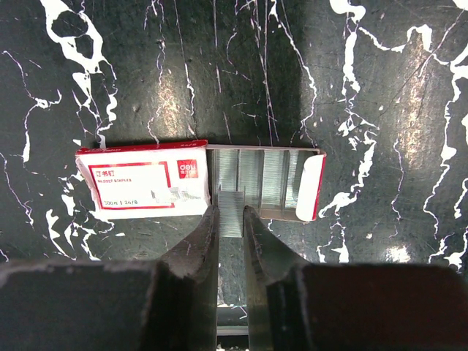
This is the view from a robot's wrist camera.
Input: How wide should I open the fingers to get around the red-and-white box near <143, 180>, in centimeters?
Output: 4.0
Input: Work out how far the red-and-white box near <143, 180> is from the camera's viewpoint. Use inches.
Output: 5.9
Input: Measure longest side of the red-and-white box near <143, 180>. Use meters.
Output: 0.064
